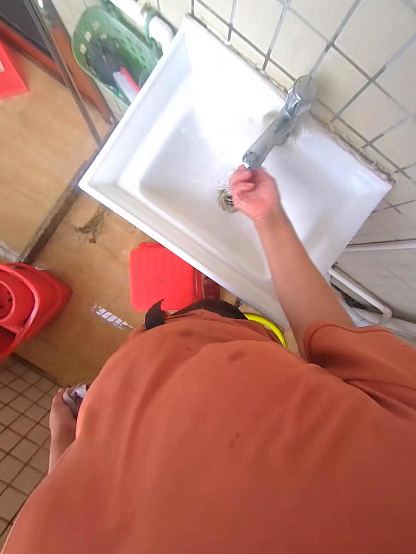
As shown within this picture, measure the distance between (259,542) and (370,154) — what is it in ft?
1.80

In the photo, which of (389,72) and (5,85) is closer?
(389,72)

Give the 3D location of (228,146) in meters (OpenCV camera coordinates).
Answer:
(0.046, -0.292, 0.487)

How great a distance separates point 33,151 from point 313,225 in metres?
1.34

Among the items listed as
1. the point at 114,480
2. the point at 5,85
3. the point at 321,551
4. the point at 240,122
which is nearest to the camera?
the point at 321,551

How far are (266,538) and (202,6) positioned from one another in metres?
0.64

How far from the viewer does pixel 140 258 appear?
87.3 cm

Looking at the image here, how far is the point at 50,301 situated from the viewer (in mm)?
1013

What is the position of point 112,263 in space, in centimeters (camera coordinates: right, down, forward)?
(-53.1, -7.4, 120.9)

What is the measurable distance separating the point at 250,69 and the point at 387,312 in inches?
42.42

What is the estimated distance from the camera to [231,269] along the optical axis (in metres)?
0.47

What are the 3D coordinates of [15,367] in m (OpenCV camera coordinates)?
(-0.979, 0.461, 1.099)

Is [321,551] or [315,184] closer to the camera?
[321,551]

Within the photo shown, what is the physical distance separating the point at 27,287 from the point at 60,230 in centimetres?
36.6

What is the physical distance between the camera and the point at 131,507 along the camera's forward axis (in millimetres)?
121

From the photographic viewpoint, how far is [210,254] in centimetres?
47.1

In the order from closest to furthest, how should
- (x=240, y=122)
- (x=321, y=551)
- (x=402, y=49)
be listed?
1. (x=321, y=551)
2. (x=402, y=49)
3. (x=240, y=122)

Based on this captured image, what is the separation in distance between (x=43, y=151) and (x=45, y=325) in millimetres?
880

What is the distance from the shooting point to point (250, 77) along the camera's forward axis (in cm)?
41.1

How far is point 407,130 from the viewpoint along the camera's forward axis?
13.51 inches

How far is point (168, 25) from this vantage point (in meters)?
0.42

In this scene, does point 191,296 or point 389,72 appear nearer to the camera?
point 389,72

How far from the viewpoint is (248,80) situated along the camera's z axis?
1.361ft
